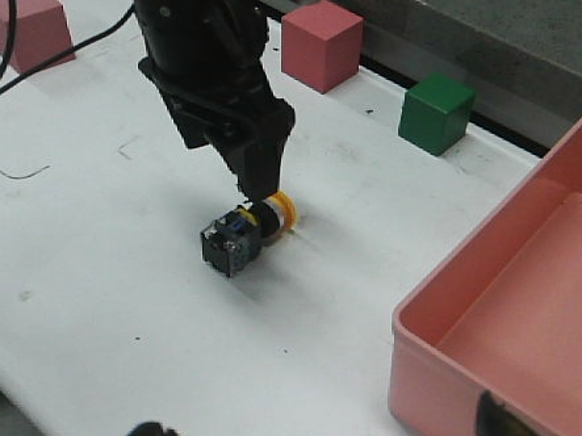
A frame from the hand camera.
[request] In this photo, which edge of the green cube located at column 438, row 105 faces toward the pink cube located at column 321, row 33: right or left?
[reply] left
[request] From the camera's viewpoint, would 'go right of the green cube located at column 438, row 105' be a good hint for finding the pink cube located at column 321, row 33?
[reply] no
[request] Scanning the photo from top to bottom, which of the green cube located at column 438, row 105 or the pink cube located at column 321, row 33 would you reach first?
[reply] the pink cube
